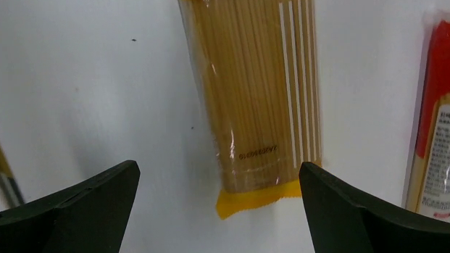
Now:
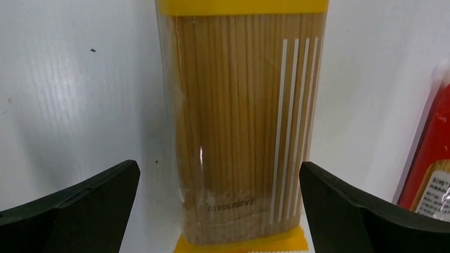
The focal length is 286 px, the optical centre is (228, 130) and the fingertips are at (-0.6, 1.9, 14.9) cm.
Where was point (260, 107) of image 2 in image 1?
[269, 61]
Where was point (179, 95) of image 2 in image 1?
[203, 60]
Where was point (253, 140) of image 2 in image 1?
[268, 91]
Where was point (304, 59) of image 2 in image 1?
[299, 17]
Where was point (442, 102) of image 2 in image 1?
[436, 41]
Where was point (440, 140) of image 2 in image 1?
[441, 76]
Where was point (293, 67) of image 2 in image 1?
[291, 26]
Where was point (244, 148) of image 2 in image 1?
[262, 100]
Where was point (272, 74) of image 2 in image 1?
[274, 33]
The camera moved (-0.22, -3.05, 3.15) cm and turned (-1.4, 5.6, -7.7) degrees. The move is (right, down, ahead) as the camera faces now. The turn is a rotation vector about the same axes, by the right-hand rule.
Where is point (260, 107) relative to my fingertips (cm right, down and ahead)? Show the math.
In image 1: (269, 61)
Lens distortion: small
With the camera's turn undone = (269, 61) rotated by (1.4, -5.6, 7.7) degrees = (250, 59)
Parallax in y = 59 - 107 = -48 px
Pixels from centre = 59 - 130 = -71 px
Depth = (focal length · move down - pixels from centre · move ahead) / parallax = (286 · (-3.05) - (-71) · 3.15) / (-48) = (-872.3 - (-223.65)) / (-48) = -648.65 / (-48) = 13.5 cm
Right of the camera = (x - centre x) · depth / focal length = (260 - 228) · 13.5 / 286 = 1.5 cm
Down from the camera = (y - centre y) · depth / focal length = (107 - 130) · 13.5 / 286 = -1.1 cm
Offset = (right, down, depth) - fingertips = (1.5, -1.1, 13.5) - (-0.6, 1.9, 14.9) = (2.1, -3.0, -1.4) cm
Between the fingers? no
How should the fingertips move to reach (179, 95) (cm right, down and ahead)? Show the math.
In image 1: (203, 60)
Lens distortion: small
With the camera's turn undone = (203, 60) rotated by (1.4, -5.6, 7.7) degrees = (185, 47)
Parallax in y = 47 - 95 = -48 px
Pixels from centre = 47 - 130 = -83 px
Depth = (focal length · move down - pixels from centre · move ahead) / parallax = (286 · (-3.05) - (-83) · 3.15) / (-48) = (-872.3 - (-261.45)) / (-48) = -610.85 / (-48) = 12.7 cm
Right of the camera = (x - centre x) · depth / focal length = (179 - 228) · 12.7 / 286 = -2.2 cm
Down from the camera = (y - centre y) · depth / focal length = (95 - 130) · 12.7 / 286 = -1.6 cm
Offset = (right, down, depth) - fingertips = (-2.2, -1.6, 12.7) - (-0.6, 1.9, 14.9) = (-1.6, -3.5, -2.2) cm
Between the fingers? no
